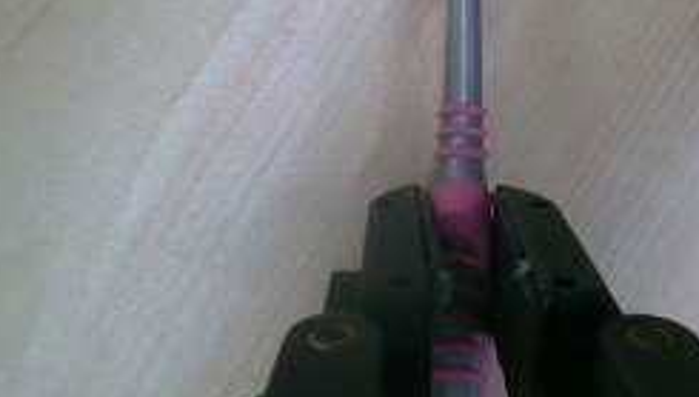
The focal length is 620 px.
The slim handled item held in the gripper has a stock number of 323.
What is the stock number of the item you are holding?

It's 323.

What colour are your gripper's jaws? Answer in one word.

Black

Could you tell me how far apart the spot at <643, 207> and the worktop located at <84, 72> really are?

That's roughly 10.9 cm.

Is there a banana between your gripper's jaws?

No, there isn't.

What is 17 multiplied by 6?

102

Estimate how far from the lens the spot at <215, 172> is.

Roughly 11.7 cm from the viewpoint.

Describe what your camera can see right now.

Two black gripper jaws are closed around a slim grey and pink handle, which looks like part of a toothbrush. Behind it is a pale surface with a wood-like grain. Nothing else stands out in view.

